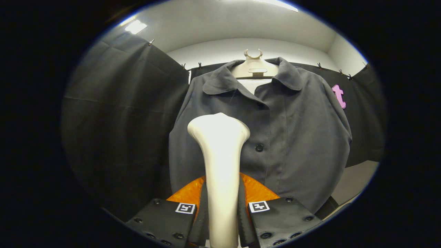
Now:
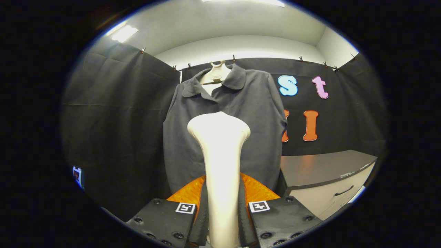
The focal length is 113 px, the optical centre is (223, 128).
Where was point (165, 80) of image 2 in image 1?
[172, 79]
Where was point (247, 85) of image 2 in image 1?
[304, 86]
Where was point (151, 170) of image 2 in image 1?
[150, 183]
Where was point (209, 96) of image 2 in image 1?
[253, 96]
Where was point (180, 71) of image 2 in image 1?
[189, 70]
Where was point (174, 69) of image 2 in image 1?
[182, 68]
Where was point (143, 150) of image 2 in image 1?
[140, 160]
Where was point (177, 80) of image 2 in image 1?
[185, 80]
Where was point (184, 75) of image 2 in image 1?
[193, 75]
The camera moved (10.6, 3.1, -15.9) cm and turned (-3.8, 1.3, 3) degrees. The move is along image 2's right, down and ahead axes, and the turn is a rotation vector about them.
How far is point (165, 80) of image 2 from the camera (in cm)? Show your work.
Same point in image 1: (172, 79)
Lens distortion: too large to triangulate
Estimated depth ≈ 105.6 cm
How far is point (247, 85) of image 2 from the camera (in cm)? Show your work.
Same point in image 1: (304, 86)
Lens distortion: too large to triangulate
Estimated depth ≈ 36.3 cm
